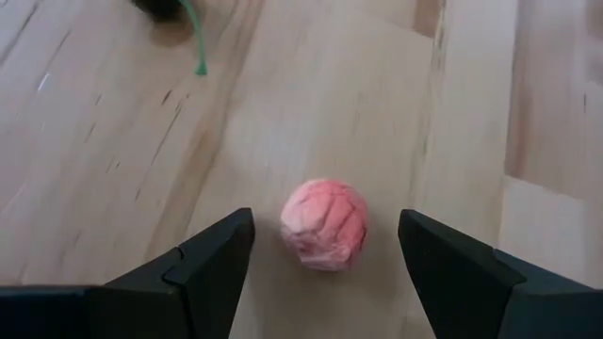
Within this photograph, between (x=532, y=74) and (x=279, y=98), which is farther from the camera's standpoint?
(x=532, y=74)

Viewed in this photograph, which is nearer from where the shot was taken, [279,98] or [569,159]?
[279,98]

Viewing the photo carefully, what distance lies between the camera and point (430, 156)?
12.5cm

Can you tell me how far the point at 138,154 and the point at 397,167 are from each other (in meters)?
0.09

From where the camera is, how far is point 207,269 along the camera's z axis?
6.8 cm

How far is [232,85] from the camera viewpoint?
0.375 ft

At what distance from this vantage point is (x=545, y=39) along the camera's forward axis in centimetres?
15.2

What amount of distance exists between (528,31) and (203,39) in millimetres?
156

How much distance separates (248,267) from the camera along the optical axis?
0.10m

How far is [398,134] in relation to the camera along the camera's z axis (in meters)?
0.12

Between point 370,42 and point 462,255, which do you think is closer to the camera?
point 462,255

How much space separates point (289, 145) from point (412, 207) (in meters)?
0.05

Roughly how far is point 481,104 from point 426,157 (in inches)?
1.59

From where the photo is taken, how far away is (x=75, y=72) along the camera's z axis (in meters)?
0.10

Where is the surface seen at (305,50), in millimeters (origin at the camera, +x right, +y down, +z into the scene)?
(1, -50, 124)

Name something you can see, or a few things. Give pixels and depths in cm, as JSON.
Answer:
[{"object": "pink berry", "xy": [325, 224], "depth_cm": 8.8}]

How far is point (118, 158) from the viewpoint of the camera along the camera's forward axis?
10.1cm

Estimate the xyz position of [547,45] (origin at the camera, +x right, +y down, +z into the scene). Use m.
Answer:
(0.123, -0.064, 0.152)
